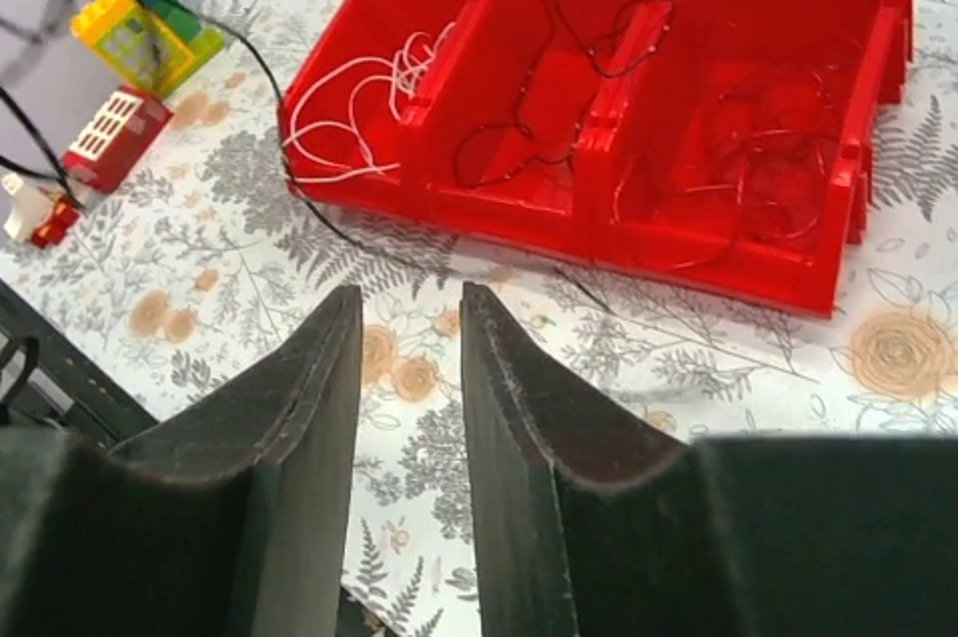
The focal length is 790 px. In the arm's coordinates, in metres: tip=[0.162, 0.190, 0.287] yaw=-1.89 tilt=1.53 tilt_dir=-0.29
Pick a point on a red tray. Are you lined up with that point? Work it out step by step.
Red tray: pixel (704, 163)
Spot straight below the gripper: (703, 584)
Offset right in the image ≈ 0.047 m
Offset up in the image ≈ 0.220 m
Image right, in the arm's axes = (cos(yaw), sin(yaw)) = (cos(-1.89), sin(-1.89)) = (-0.314, -0.949)
Image up, in the arm's axes = (-sin(yaw), cos(yaw)) = (0.949, -0.314)
Move = offset right × image right + offset up × image up = 0.047 × (-0.314, -0.949) + 0.220 × (0.949, -0.314) = (0.194, -0.114) m
Target = tip + move = (0.162, 0.190) + (0.194, -0.114) = (0.356, 0.076) m
Length of the move = √(0.194² + (-0.114)²) = 0.225 m
Lined up (within 0.02 m)? 0.225 ≥ 0.02, so no
